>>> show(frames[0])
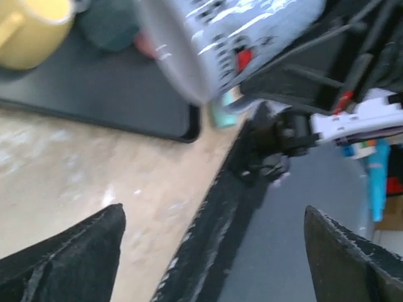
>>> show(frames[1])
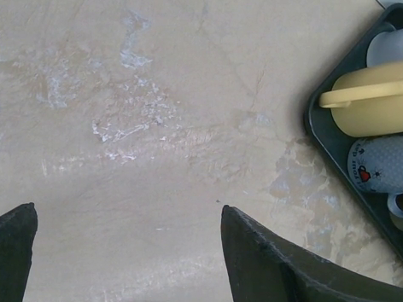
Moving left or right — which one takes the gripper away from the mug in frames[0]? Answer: right
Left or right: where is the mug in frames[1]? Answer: right
